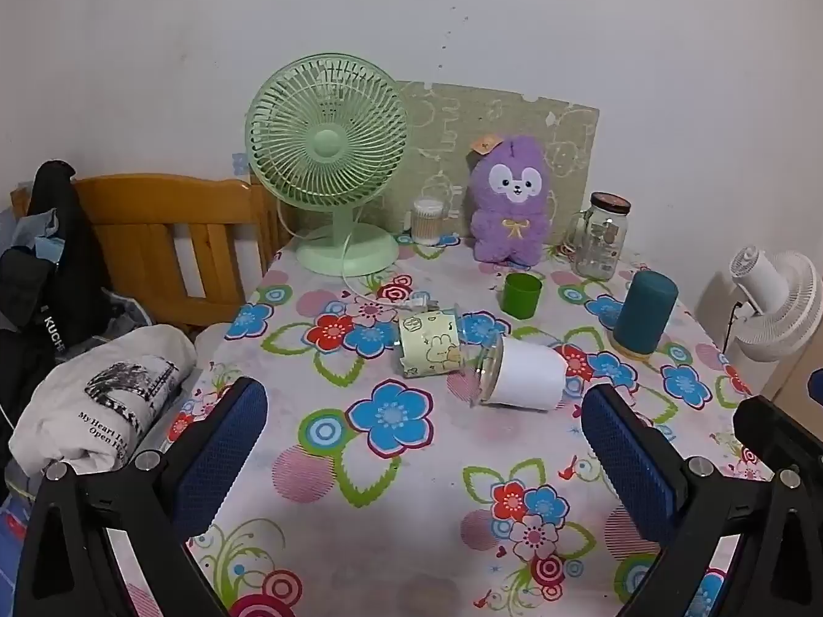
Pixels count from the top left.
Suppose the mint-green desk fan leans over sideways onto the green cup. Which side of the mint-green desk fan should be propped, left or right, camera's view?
right
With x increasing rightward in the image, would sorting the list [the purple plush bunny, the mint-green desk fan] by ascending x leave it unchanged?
no
